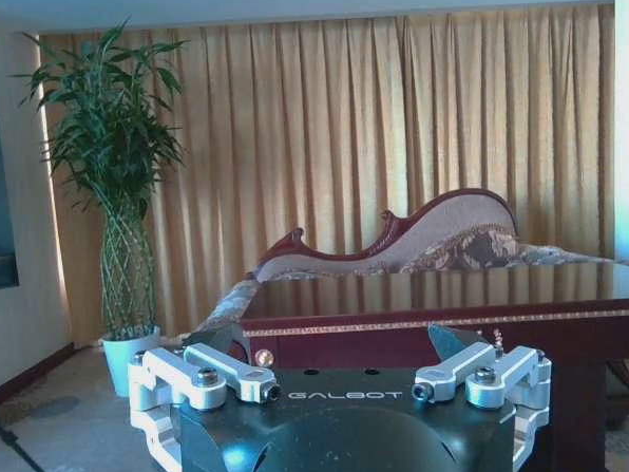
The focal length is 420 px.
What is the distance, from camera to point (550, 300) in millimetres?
1013

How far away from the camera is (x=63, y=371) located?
2.832 meters

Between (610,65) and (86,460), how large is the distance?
4103 millimetres

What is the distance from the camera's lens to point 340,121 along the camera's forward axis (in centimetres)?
305.5

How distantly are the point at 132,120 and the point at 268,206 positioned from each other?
3.805 ft

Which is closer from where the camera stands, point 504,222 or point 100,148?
point 100,148

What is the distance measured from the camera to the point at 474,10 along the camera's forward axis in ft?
9.828

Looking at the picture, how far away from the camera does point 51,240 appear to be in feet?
9.824

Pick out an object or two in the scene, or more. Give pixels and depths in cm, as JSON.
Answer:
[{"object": "table", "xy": [445, 294], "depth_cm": 111.6}]

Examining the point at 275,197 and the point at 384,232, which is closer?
the point at 384,232

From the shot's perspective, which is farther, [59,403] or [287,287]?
[59,403]

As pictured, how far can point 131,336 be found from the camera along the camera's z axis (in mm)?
2463

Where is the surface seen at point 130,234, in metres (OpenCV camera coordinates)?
(-1.059, -0.007, 2.378)

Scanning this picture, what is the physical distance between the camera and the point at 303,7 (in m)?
2.687

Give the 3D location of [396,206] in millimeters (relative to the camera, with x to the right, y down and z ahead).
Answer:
(607, -220, 3086)

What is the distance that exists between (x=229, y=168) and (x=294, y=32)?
1.094m

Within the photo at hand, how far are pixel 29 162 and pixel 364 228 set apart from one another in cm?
239.0

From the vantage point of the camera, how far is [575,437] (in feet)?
4.799
